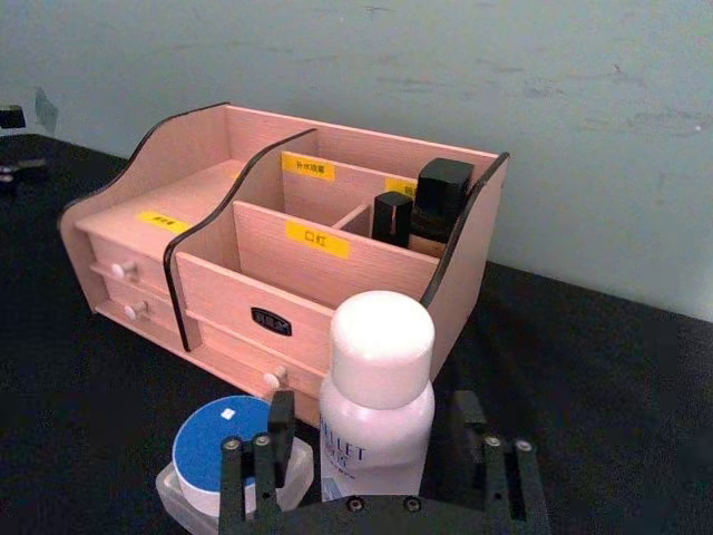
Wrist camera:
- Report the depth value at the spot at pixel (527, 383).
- 31.1 centimetres
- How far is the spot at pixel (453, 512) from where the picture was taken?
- 10.2 centimetres
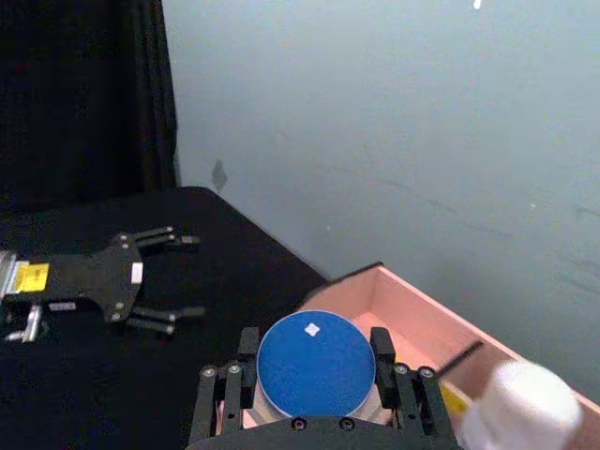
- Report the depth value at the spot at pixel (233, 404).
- 12.1 centimetres
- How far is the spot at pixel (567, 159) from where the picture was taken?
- 28.5 centimetres
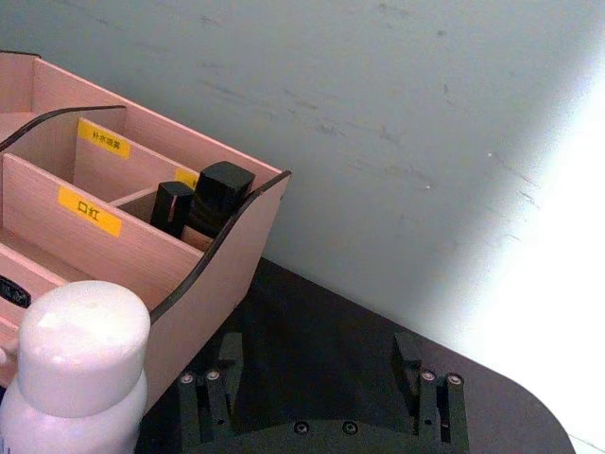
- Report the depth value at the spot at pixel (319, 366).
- 32.3 centimetres
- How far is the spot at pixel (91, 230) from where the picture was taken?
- 24.5 centimetres
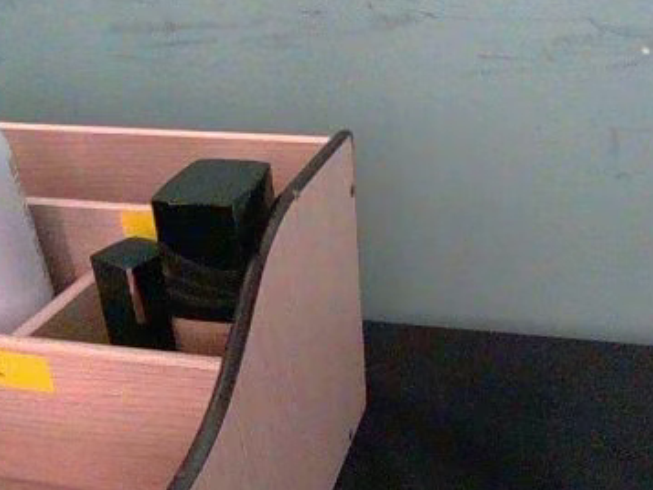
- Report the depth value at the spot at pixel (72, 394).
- 23.0 centimetres
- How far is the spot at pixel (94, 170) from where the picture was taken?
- 33.0 centimetres
